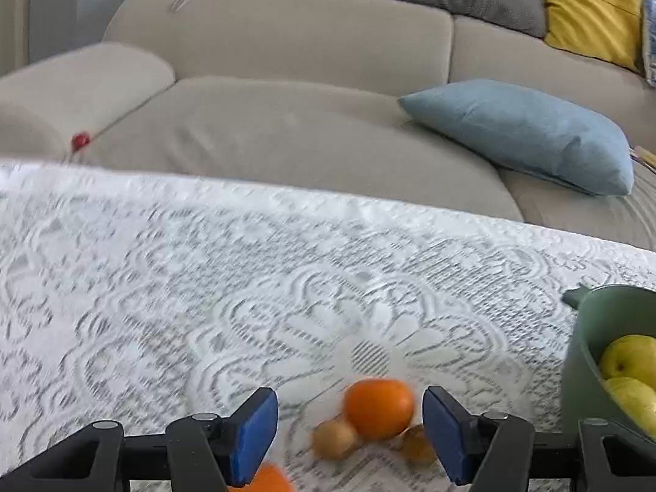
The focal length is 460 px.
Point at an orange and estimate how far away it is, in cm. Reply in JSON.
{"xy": [379, 408], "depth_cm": 25.8}
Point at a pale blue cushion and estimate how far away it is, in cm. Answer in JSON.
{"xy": [522, 129], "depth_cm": 72.4}
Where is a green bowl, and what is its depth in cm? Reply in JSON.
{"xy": [610, 311], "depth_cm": 32.8}
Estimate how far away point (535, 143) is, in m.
0.719
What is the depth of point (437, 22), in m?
1.113
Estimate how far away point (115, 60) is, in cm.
87.7
